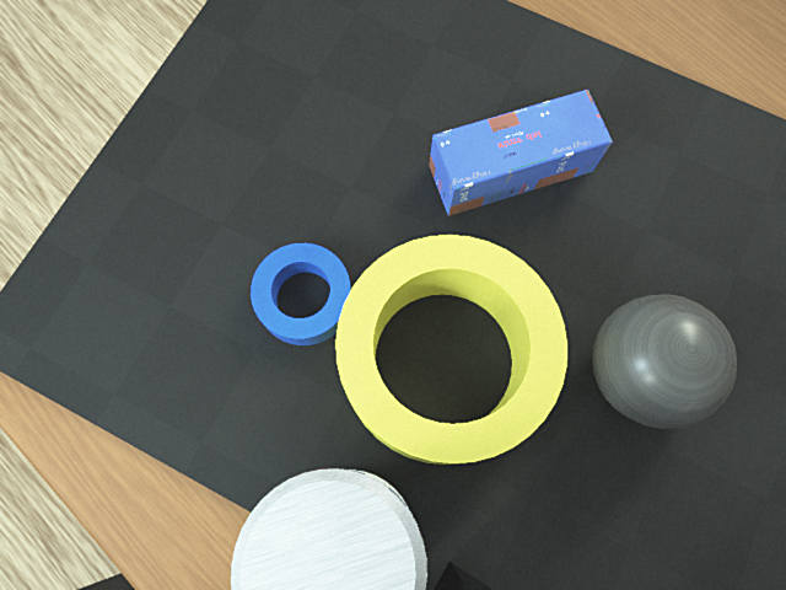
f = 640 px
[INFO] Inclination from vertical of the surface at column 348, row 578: 90 deg
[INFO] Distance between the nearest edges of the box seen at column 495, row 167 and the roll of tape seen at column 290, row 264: 70 mm
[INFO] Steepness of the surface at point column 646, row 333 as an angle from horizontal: 36 deg
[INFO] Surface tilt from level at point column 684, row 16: 0 deg
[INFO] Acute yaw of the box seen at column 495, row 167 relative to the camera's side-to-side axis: 18 deg
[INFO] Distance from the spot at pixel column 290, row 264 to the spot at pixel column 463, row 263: 97 mm
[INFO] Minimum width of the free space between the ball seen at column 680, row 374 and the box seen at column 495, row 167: 86 mm
